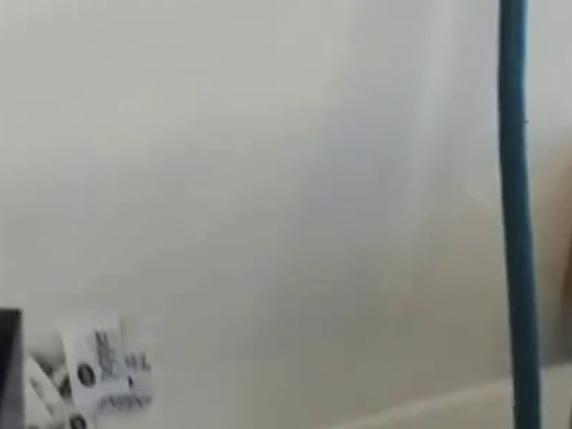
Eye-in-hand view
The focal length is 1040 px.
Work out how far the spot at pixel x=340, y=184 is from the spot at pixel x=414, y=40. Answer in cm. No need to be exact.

6 cm

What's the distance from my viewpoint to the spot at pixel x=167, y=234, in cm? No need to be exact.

42 cm

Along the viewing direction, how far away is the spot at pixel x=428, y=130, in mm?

435 mm

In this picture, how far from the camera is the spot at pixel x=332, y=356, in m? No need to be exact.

0.48 m

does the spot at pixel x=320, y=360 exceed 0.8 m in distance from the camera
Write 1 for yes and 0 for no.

0

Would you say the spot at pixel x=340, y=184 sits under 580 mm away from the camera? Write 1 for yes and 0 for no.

1

